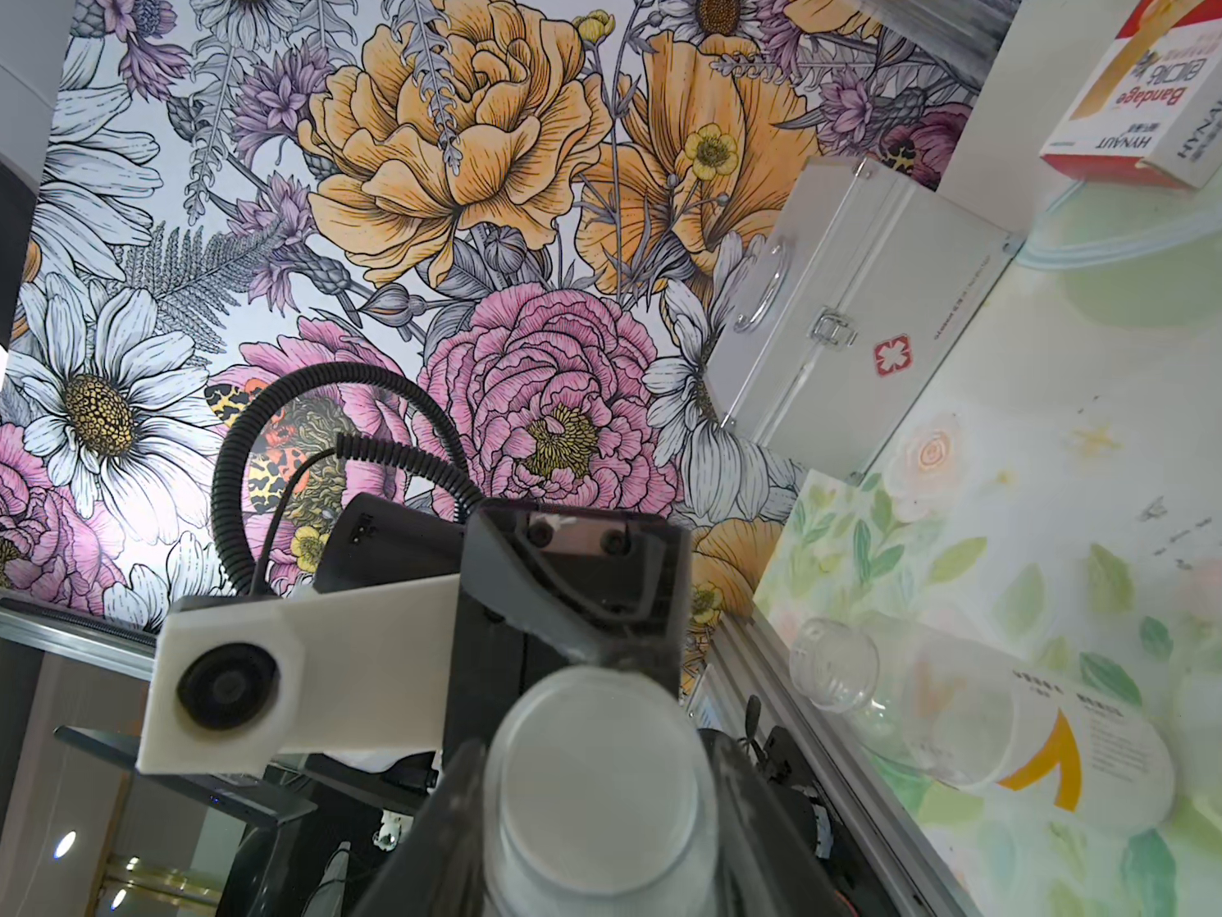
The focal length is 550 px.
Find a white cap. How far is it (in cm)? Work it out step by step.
Position in the image: (560, 796)
Endpoints: (485, 791), (713, 791)
Size in pixels = 713 - 485 = 228 px
True size ~ 3.4 cm
Depth = focal length * true size / size in pixels = 550 * 3.4 / 228 = 8.2 cm
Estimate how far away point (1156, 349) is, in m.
0.344
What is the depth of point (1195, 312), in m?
0.330
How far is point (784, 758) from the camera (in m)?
0.534
